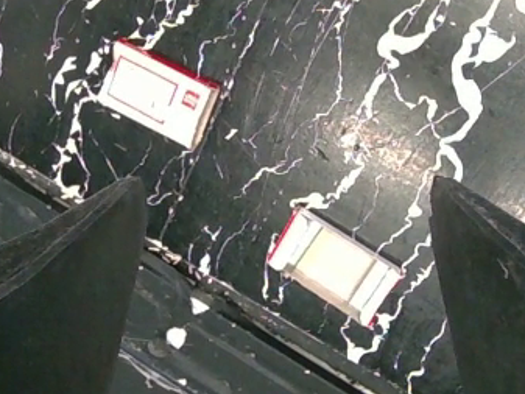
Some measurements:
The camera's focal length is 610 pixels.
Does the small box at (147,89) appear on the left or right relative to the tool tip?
Should be left.
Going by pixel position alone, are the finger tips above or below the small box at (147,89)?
The finger tips appear below the small box at (147,89) in the camera image.
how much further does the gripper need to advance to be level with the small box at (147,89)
The small box at (147,89) is 16.2 cm ahead.
